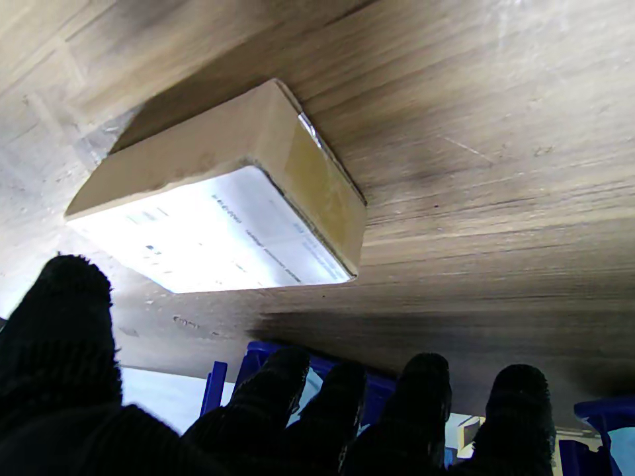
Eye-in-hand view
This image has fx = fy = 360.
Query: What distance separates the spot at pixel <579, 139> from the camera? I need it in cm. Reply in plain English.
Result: Looks like 13.5cm.
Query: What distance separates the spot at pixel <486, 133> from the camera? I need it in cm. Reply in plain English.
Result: Looks like 14.1cm.
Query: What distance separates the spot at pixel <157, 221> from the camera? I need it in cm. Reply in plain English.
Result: Looks like 15.6cm.
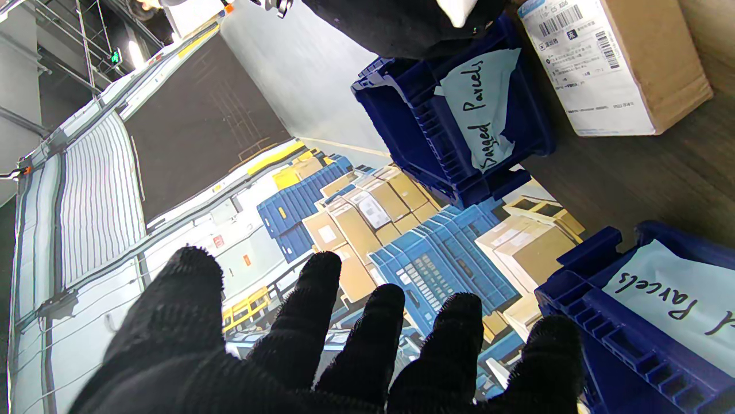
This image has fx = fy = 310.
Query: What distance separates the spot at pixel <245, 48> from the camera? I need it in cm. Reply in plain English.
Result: Looks like 88.4cm.
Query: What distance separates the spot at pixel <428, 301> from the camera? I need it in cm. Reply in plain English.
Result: Looks like 52.1cm.
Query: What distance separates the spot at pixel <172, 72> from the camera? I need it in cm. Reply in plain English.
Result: Looks like 93.5cm.
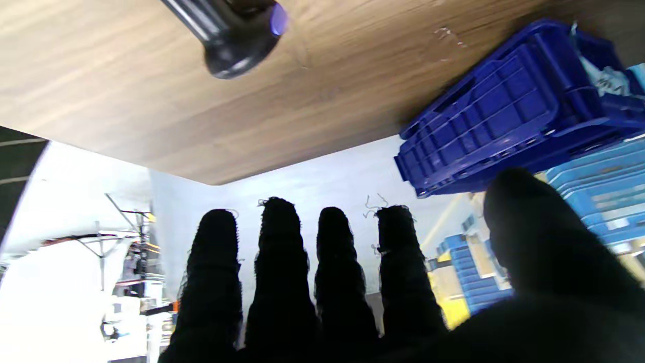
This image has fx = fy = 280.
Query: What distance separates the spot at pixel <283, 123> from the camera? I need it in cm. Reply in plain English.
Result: Looks like 46.7cm.
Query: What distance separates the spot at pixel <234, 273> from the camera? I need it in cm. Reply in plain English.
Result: Looks like 10.2cm.
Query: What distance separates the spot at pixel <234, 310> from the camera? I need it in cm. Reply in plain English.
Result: Looks like 9.4cm.
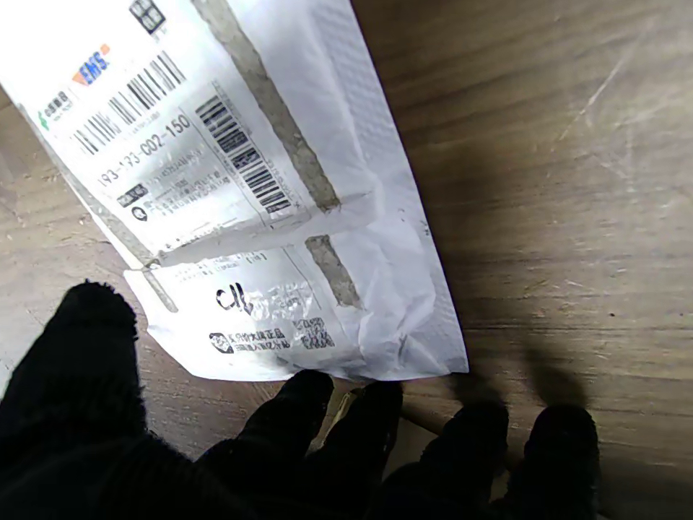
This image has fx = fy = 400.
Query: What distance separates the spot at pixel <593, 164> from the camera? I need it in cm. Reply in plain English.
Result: Looks like 10.2cm.
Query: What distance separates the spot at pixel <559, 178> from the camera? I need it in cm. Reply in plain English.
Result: Looks like 10.7cm.
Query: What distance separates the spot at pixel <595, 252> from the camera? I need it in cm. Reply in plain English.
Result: Looks like 11.5cm.
